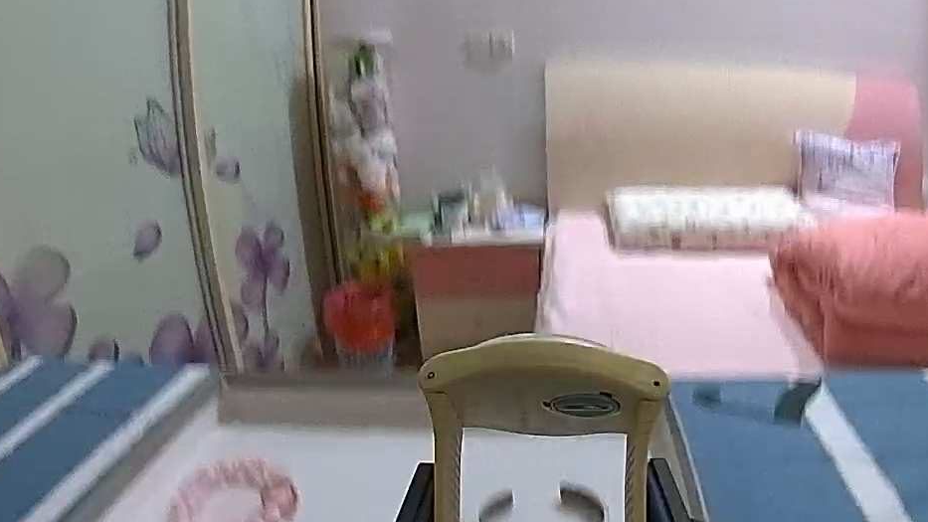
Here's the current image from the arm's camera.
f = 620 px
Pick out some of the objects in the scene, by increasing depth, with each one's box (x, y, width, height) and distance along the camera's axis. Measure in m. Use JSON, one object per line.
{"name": "white patterned pillow", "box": [608, 187, 206, 64], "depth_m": 1.841}
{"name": "white patterned pillow", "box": [795, 131, 105, 78], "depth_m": 1.981}
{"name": "red bucket", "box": [323, 280, 73, 89], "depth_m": 2.001}

